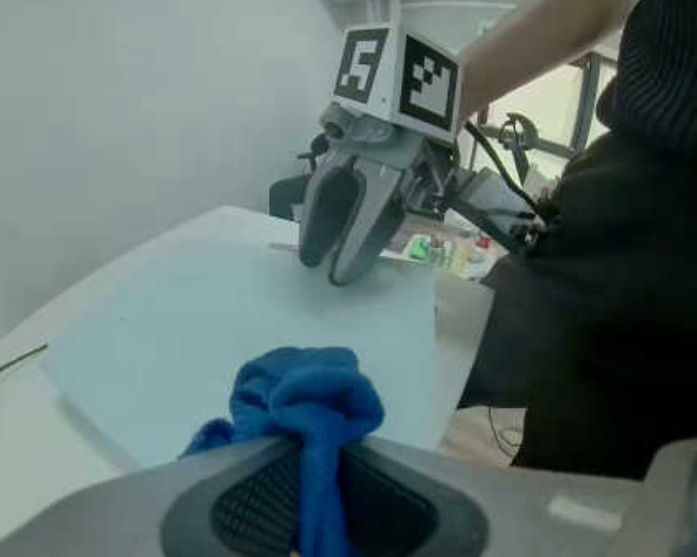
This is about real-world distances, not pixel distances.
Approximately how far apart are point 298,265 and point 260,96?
1779 mm

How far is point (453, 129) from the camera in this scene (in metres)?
0.16

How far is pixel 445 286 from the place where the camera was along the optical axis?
320 millimetres

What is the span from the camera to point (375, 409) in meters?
0.10

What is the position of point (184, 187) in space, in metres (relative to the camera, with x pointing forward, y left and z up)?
(1.221, 0.922, 0.550)

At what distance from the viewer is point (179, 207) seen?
1230 mm

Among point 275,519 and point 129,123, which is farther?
point 129,123

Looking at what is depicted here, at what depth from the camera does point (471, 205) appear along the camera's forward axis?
24.8cm

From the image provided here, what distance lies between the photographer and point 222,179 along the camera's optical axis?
1419 millimetres

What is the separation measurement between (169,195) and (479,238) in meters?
1.59

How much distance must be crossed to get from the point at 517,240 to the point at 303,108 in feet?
6.79

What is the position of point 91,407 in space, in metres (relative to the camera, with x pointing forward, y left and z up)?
(0.131, 0.223, -0.108)

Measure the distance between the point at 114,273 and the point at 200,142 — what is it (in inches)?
49.53

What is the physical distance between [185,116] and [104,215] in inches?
27.14

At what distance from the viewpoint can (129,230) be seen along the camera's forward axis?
100.9cm

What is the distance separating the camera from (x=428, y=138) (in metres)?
0.16

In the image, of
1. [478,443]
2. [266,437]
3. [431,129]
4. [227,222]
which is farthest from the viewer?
[478,443]

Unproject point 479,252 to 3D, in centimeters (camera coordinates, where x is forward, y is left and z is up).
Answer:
(103.8, -56.8, 12.2)

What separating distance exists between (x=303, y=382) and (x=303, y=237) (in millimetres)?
168

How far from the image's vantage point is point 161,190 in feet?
3.64

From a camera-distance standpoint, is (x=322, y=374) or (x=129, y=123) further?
(x=129, y=123)

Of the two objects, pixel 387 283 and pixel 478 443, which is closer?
pixel 387 283

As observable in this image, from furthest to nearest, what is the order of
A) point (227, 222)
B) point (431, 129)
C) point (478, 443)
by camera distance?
1. point (478, 443)
2. point (227, 222)
3. point (431, 129)
